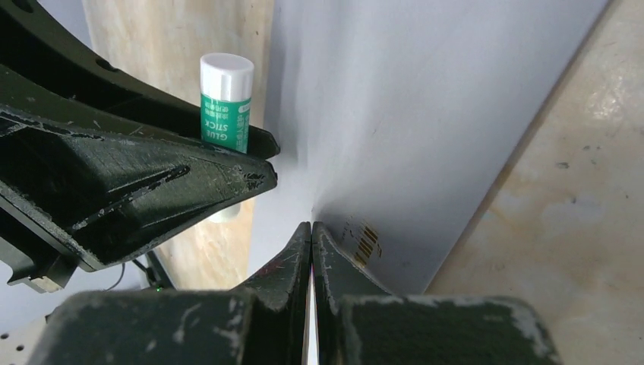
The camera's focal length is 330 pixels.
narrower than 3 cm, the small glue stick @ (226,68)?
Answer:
Yes.
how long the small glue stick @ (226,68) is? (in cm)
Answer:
3.5 cm.
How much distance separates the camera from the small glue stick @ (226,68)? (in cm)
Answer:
11.6 cm.
